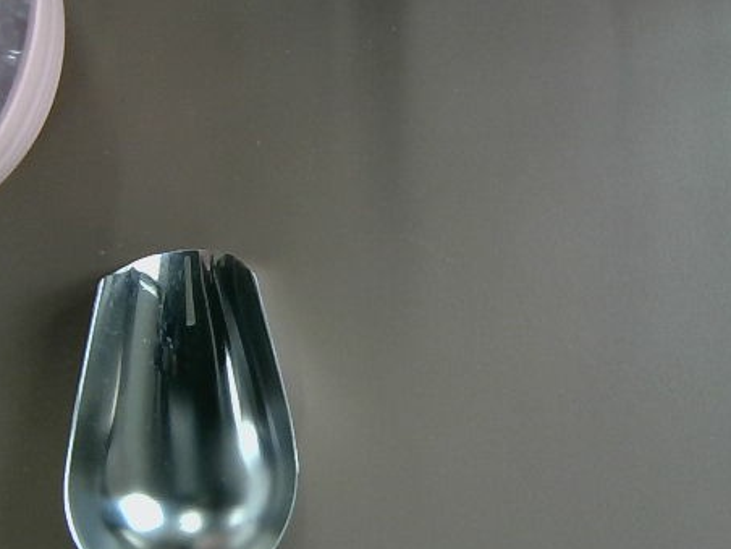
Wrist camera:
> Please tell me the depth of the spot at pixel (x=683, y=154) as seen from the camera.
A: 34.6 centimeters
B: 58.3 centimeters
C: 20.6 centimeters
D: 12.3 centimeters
A: 34.6 centimeters
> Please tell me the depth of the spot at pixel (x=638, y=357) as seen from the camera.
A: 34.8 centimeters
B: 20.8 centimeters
A: 34.8 centimeters
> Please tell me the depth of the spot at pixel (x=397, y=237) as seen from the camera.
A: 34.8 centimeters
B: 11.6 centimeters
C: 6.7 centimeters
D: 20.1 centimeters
A: 34.8 centimeters
